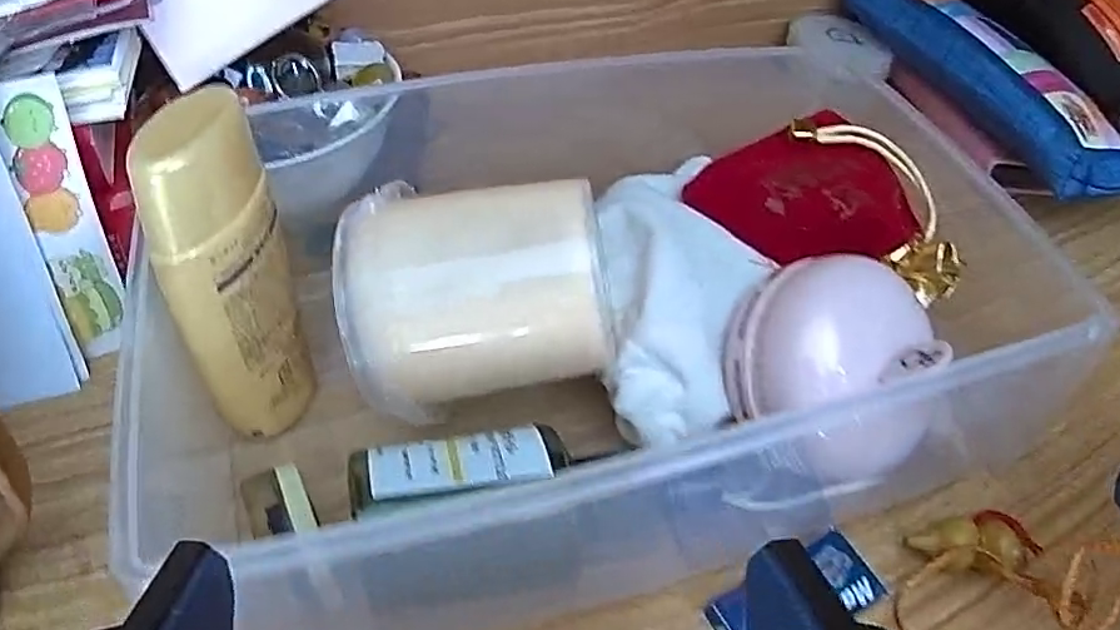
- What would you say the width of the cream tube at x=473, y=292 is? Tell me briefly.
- Best guess: 6.6 centimetres.
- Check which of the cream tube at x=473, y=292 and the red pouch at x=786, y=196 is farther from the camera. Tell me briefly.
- The red pouch is the farther one.
